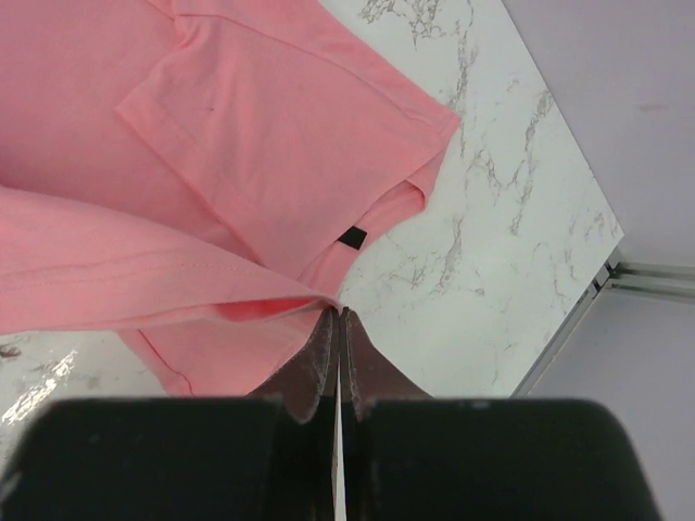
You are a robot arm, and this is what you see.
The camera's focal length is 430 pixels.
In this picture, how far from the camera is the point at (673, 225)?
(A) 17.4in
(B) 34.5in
(A)
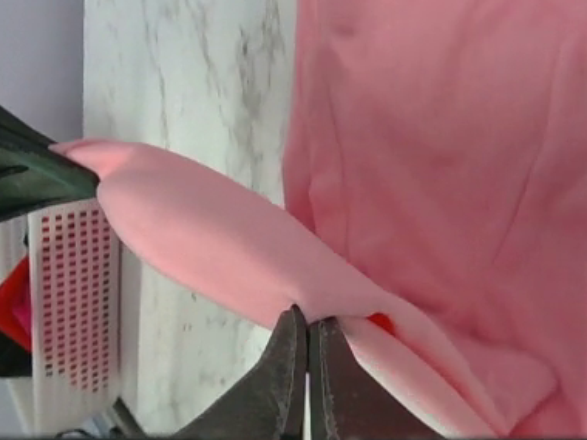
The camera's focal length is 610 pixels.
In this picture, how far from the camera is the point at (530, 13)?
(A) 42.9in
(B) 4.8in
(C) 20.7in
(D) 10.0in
(D)
